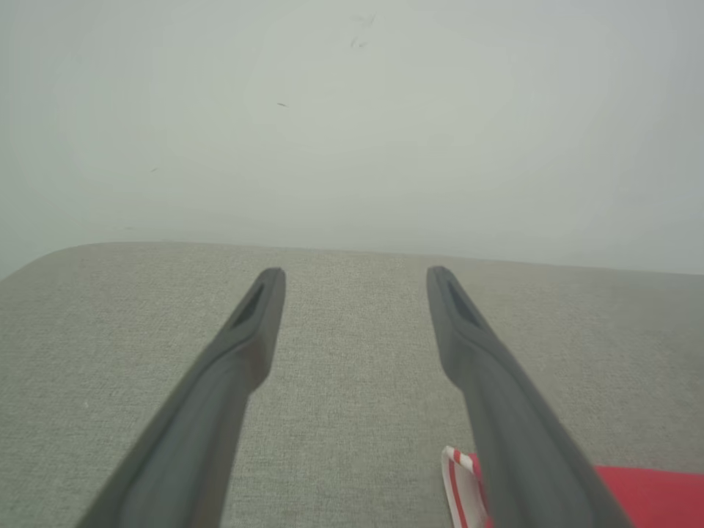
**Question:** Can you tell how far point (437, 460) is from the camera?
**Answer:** It's 23.9 cm away.

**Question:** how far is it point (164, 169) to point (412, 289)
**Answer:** Just about 46.0 cm.

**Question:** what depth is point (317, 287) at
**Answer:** 40.6 cm, roughly.

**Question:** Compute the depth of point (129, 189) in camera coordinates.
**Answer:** Maybe 61.5 cm.

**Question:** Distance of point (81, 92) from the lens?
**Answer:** The camera is 53.8 cm from point (81, 92).

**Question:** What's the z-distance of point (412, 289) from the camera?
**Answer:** Its depth is about 41.4 cm.

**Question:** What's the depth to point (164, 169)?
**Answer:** About 59.8 cm from the camera.

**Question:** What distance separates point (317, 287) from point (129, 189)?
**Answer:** They're about 42.5 cm apart.

